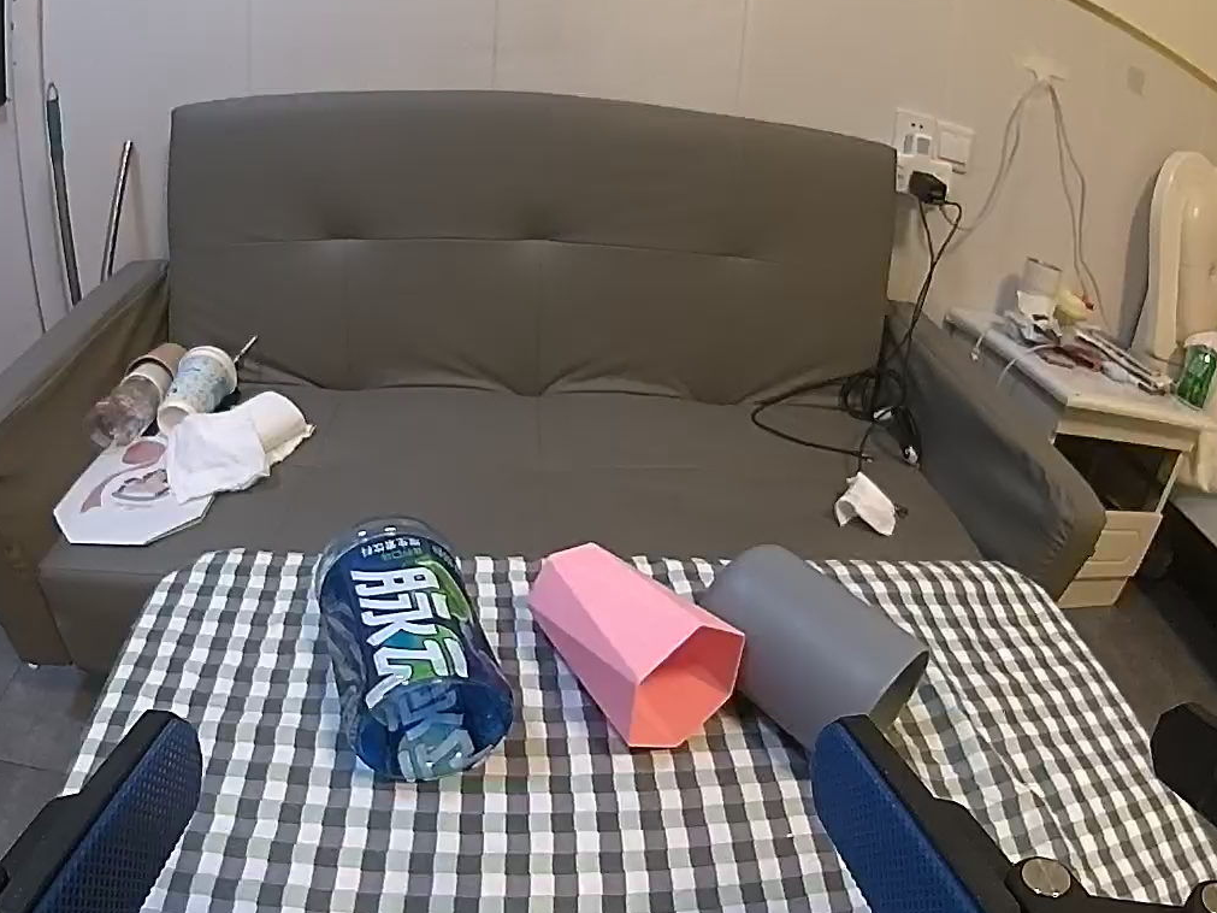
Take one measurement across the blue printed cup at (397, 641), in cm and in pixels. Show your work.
Actual size ≈ 11.9 cm
Edge pixels: (352, 531), (453, 776)
Size in the image = √((453 − 352)² + (776 − 531)²) = 265 px
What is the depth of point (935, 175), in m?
1.05
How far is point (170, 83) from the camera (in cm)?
98.8
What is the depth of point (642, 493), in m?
0.89
